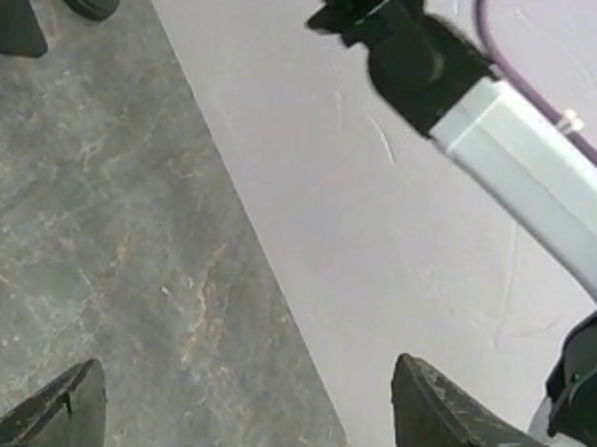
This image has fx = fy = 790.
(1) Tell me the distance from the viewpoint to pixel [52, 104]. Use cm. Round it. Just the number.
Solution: 62
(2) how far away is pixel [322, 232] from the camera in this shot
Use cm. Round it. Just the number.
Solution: 90
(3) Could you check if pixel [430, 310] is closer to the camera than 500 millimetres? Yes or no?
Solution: No
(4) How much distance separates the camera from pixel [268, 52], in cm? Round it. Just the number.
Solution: 88
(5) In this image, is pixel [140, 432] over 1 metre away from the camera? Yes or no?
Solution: No
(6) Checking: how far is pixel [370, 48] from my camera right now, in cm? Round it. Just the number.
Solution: 48
